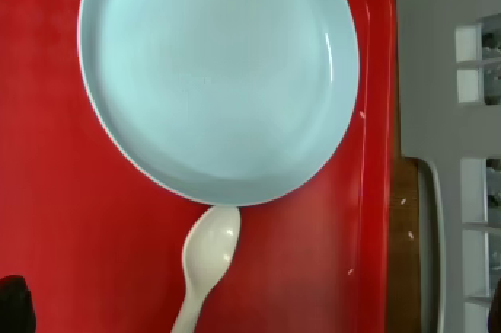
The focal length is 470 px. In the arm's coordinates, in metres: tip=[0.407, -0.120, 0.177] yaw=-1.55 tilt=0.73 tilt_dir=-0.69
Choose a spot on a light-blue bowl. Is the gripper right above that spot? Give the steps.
Light-blue bowl: pixel (217, 47)
Going straight down, the gripper lands at: (90, 215)
Gap right in the picture ≈ 0.072 m
Gap up in the picture ≈ 0.102 m
Picture right, in the arm's axes = (cos(yaw), sin(yaw)) = (cos(-1.55), sin(-1.55)) = (0.021, -1.000)
Picture up, in the arm's axes = (-sin(yaw), cos(yaw)) = (1.000, 0.021)
Move = gap right × picture right + gap up × picture up = 0.072 × (0.021, -1.000) + 0.102 × (1.000, 0.021) = (0.104, -0.070) m
Goal = tip + move = (0.407, -0.120) + (0.104, -0.070) = (0.511, -0.190) m
Length of the move = √(0.104² + (-0.070)²) = 0.125 m
Lined up (within 0.02 m)? 0.125 ≥ 0.02, so no
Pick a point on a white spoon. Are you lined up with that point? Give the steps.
White spoon: pixel (211, 240)
Going straight down, the gripper lands at: (90, 215)
Gap right in the picture ≈ 0.068 m
Gap up in the picture ≈ -0.016 m
Picture right, in the arm's axes = (cos(yaw), sin(yaw)) = (cos(-1.55), sin(-1.55)) = (0.021, -1.000)
Picture up, in the arm's axes = (-sin(yaw), cos(yaw)) = (1.000, 0.021)
Move = gap right × picture right + gap up × picture up = 0.068 × (0.021, -1.000) + (-0.016) × (1.000, 0.021) = (-0.015, -0.068) m
Goal = tip + move = (0.407, -0.120) + (-0.015, -0.068) = (0.392, -0.188) m
Length of the move = √((-0.015)² + (-0.068)²) = 0.070 m
Lined up (within 0.02 m)? 0.070 ≥ 0.02, so no
